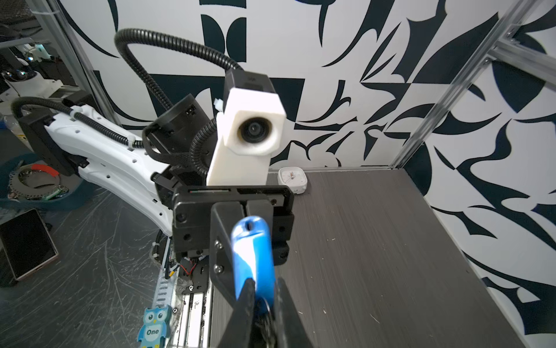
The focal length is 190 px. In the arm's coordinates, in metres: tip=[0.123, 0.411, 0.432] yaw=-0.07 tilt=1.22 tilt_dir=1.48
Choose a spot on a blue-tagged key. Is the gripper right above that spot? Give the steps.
Blue-tagged key: at (252, 245)
Going straight down, the gripper lands at: (263, 287)
Offset right in the picture ≈ -0.006 m
Offset up in the picture ≈ 0.017 m
Picture right, in the arm's axes = (cos(yaw), sin(yaw)) = (cos(-0.07), sin(-0.07)) = (0.998, -0.070)
Picture up, in the arm's axes = (-sin(yaw), cos(yaw)) = (0.070, 0.998)
Move = offset right × picture right + offset up × picture up = -0.006 × (0.998, -0.070) + 0.017 × (0.070, 0.998) = (-0.005, 0.017) m
Goal = tip + move = (0.123, 0.411) + (-0.005, 0.017) = (0.118, 0.428) m
Distance to move = √((-0.005)² + 0.017²) = 0.018 m
Lined up (within 0.02 m)? 0.018 < 0.02, so yes
